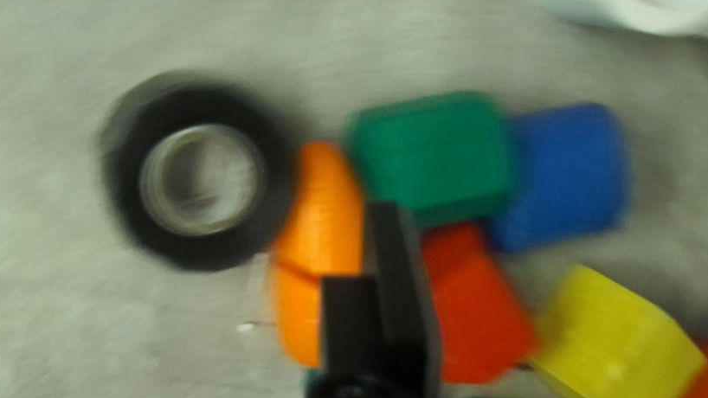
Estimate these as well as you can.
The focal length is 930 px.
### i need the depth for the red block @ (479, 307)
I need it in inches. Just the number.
11.6

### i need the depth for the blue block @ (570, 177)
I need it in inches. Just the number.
11.7

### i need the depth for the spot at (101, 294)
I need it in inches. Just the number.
11.4

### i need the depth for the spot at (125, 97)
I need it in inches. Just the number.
10.9

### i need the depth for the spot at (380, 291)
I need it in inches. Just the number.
4.9

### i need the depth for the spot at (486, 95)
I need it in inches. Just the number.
12.5

